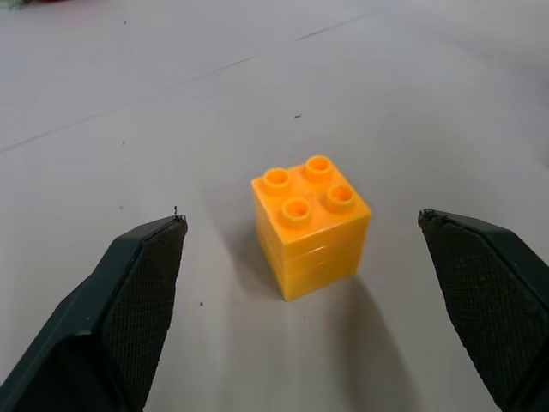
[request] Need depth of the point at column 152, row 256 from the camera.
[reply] 7.4 cm
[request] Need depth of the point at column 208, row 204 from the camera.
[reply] 17.2 cm
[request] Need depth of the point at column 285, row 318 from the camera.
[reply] 13.3 cm
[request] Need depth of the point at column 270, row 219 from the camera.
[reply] 11.9 cm
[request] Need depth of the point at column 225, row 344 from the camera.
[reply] 12.6 cm
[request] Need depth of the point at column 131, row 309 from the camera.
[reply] 6.4 cm
